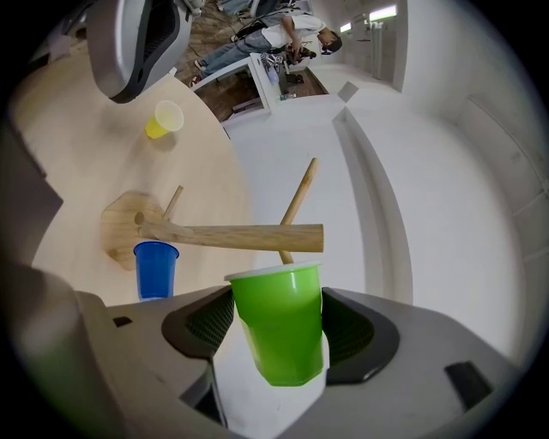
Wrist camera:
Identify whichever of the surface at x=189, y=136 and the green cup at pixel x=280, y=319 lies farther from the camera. The surface at x=189, y=136
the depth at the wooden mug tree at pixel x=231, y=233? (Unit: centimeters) About 10.5 cm
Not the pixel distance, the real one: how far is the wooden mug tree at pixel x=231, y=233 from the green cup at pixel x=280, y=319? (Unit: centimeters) About 7.4 cm
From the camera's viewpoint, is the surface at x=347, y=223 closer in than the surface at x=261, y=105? Yep
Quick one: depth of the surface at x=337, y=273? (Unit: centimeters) About 57.8 cm
